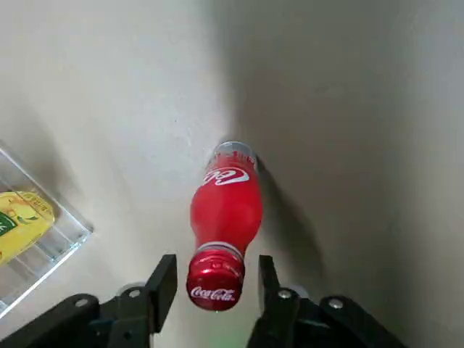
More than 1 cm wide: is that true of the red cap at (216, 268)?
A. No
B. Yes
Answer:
B. Yes
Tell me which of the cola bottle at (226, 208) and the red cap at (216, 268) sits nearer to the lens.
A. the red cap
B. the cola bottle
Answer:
A. the red cap
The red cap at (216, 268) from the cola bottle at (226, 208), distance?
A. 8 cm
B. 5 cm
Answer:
B. 5 cm
